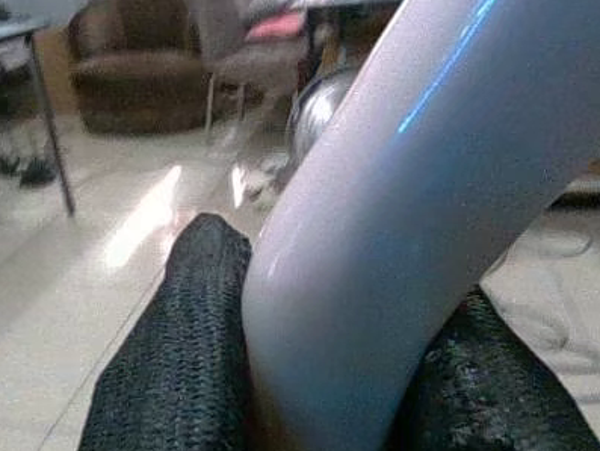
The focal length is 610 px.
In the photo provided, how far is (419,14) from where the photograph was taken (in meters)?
0.07

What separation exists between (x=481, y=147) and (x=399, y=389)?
2.7cm

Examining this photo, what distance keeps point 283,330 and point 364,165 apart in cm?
2.0

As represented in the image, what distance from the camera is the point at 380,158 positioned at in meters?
0.06

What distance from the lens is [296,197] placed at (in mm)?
71

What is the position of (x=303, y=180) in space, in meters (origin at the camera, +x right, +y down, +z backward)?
(0.000, -0.005, -0.073)

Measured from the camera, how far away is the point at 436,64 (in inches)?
2.49

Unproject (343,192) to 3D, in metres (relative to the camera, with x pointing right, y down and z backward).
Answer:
(0.005, -0.003, -0.066)

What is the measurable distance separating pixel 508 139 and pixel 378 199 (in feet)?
0.05

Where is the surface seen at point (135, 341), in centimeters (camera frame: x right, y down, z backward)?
(-1.9, 1.4, -7.1)

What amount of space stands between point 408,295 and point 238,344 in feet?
0.07

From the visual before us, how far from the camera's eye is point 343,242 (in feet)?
0.21

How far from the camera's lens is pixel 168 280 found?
81mm

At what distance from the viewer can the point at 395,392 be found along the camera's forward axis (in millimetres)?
69

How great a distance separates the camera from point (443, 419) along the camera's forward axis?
62 millimetres

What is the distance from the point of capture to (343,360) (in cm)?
6.7
